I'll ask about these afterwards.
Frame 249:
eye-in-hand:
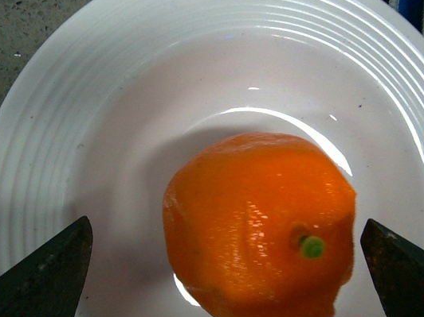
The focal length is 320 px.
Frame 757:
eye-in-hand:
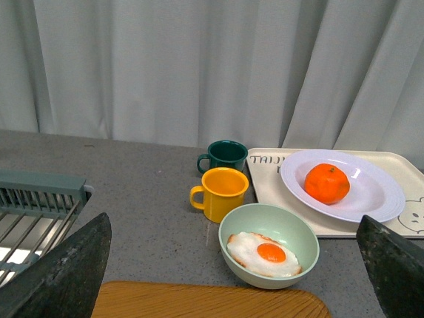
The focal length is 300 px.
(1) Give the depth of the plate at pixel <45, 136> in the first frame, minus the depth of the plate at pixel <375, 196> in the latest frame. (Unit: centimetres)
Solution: -46.8
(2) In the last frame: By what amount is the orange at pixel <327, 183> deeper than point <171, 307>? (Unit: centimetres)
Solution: 18.1
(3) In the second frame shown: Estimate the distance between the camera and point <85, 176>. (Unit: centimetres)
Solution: 58.3
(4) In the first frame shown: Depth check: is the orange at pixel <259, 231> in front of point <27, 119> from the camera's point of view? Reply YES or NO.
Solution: YES
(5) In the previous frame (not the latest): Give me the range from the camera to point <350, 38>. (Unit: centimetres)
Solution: 15.4
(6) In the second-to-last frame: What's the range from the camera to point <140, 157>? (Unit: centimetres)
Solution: 14.3
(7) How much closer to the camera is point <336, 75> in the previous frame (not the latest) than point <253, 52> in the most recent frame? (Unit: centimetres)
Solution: 42.7
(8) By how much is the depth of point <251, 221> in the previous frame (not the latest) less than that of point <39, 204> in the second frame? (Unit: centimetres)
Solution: 48.2
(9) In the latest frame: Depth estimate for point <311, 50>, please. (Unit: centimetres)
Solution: 59.5
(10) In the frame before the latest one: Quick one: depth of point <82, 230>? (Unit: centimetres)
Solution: 9.0
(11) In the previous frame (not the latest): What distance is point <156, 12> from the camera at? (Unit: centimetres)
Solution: 12.9
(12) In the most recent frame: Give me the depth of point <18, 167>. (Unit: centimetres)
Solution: 59.9
